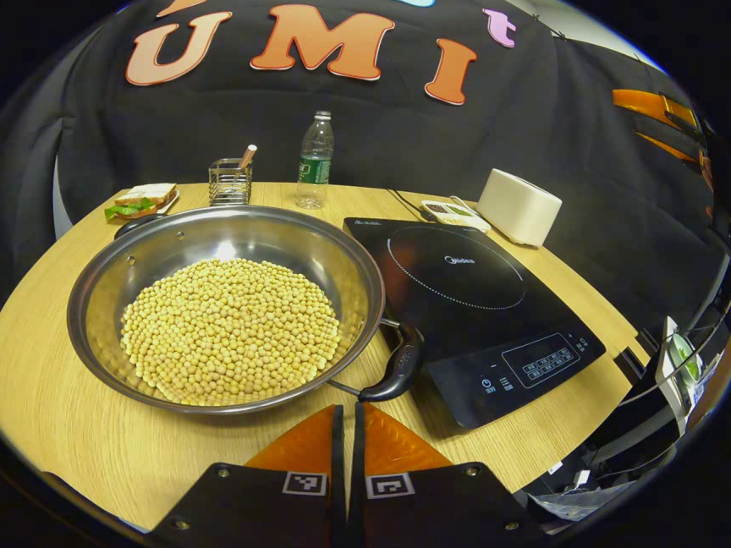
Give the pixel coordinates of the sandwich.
<144, 200>
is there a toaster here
yes
